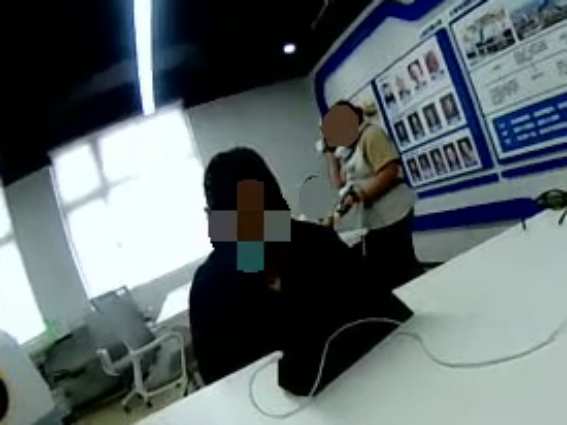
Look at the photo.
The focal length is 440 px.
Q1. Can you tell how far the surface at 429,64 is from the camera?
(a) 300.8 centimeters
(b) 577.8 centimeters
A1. (a) 300.8 centimeters

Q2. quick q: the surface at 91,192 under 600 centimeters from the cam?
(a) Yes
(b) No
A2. (a) Yes

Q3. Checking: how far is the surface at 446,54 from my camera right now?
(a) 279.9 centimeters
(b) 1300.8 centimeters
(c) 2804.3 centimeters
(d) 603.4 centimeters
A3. (a) 279.9 centimeters

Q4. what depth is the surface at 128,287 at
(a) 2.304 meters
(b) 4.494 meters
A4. (b) 4.494 meters

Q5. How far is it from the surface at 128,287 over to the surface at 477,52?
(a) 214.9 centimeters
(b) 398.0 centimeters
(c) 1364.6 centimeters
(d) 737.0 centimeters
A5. (b) 398.0 centimeters

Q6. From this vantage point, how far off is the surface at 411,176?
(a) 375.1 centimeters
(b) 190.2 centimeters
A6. (a) 375.1 centimeters

